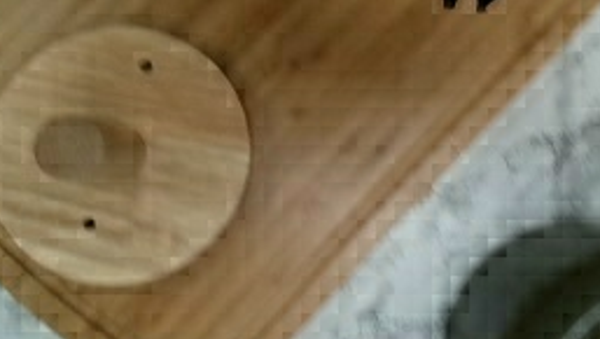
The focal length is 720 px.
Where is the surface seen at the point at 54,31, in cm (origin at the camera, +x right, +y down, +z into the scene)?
(-14.2, -8.0, 42.2)

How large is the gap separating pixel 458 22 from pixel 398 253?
0.14 m

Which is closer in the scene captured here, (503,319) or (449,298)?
(503,319)

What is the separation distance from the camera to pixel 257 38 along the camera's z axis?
412 millimetres

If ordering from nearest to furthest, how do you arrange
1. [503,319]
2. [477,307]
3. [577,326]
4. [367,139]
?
[577,326]
[503,319]
[477,307]
[367,139]

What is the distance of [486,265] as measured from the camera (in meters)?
0.40

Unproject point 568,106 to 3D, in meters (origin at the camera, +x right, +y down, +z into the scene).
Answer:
(0.158, -0.037, 0.415)

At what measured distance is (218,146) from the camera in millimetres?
387

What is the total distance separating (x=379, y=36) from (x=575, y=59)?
11.8 cm

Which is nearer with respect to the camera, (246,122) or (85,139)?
(85,139)

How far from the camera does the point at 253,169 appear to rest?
0.41m

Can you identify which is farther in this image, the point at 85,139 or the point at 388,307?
the point at 388,307

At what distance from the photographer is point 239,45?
41.3 cm

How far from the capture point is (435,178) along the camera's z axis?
40.7 cm

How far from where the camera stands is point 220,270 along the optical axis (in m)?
0.41

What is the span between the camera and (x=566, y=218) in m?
0.41

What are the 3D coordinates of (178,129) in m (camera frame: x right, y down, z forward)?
(-0.065, -0.021, 0.389)

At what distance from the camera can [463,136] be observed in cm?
40.7

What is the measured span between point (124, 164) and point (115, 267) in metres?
0.06

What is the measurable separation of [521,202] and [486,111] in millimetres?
58

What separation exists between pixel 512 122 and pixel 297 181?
13.1cm

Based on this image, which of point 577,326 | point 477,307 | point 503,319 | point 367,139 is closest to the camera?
point 577,326

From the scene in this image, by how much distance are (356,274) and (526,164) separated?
0.12 m
